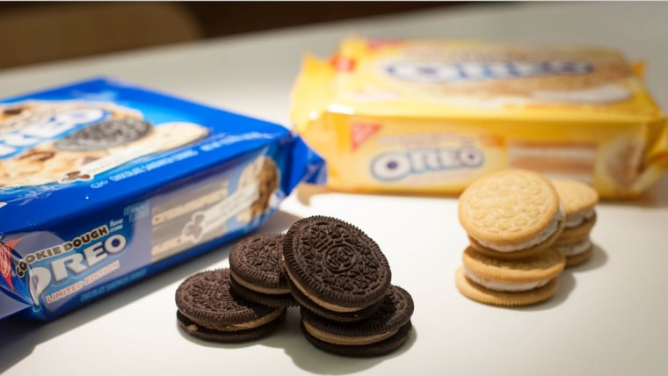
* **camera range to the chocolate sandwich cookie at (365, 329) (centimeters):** 46.7
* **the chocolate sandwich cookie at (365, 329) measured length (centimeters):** 4.2
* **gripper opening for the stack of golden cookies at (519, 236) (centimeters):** 6.4
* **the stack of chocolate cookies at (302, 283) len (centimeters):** 9.5
